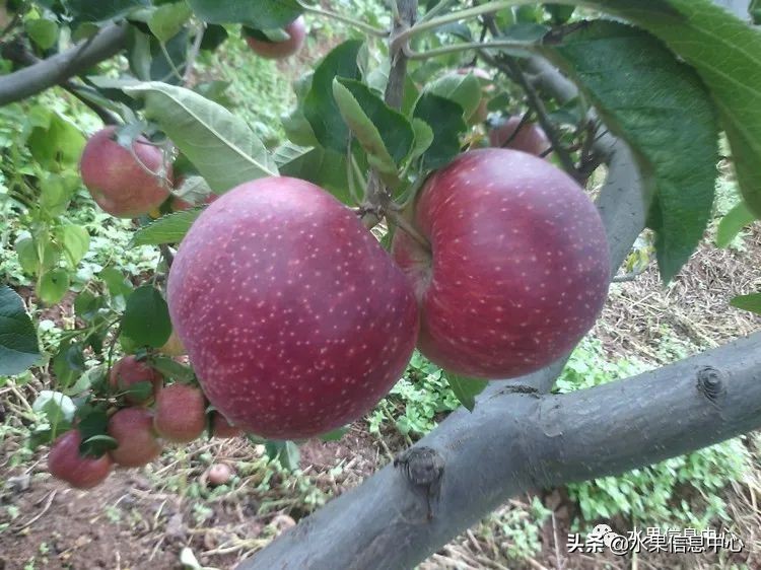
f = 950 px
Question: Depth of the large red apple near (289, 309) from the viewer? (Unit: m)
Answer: Approximately 0.299 meters

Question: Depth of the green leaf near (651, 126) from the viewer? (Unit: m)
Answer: Approximately 0.289 meters

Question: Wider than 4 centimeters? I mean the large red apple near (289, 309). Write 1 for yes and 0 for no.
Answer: 1

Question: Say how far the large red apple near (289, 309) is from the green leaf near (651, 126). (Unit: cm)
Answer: Approximately 12.4 centimeters

